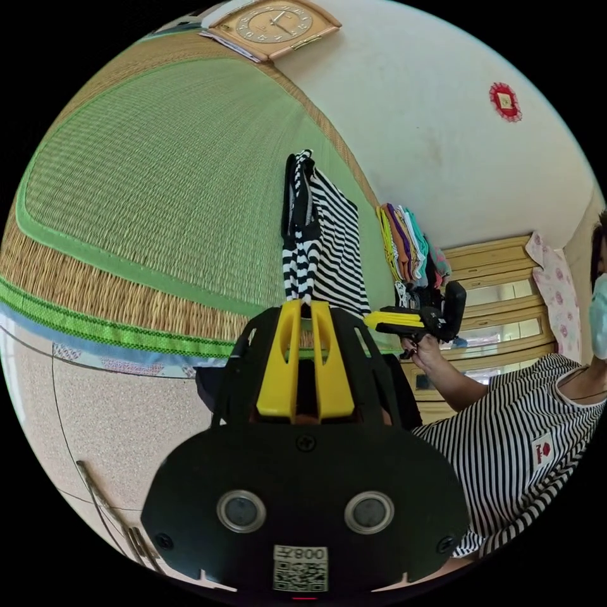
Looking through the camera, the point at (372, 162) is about 34 inches away.
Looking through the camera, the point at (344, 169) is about 25 inches away.
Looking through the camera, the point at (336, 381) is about 3 inches away.
